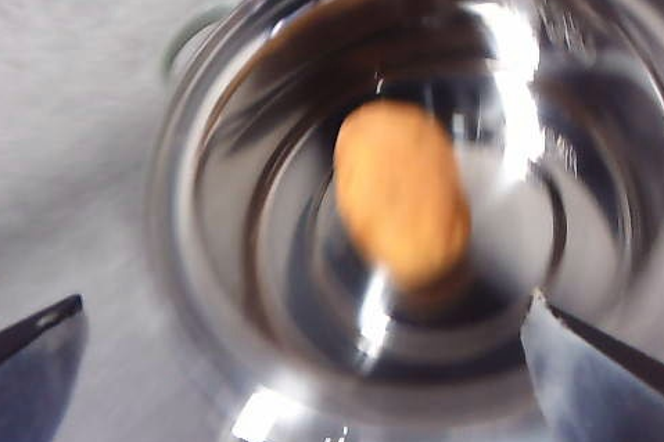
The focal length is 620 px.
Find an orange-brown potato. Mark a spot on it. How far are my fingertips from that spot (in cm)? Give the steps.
Where the fingertips would meet: at (307, 312), depth ≈ 13.4 cm
Orange-brown potato: at (402, 208), depth ≈ 27.3 cm
Forward = object depth − fingertip depth = 27.3 − 13.4 = 13.9 cm
Right of the fingertips ≈ 4.2 cm
Down from the fingertips ≈ -1.9 cm
Distance = √(forward² + right² + down²) = √(13.9² + 4.2² + (-1.9)²) = 14.6 cm
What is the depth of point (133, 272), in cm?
41.6
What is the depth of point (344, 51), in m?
0.333
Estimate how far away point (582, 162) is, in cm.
31.3
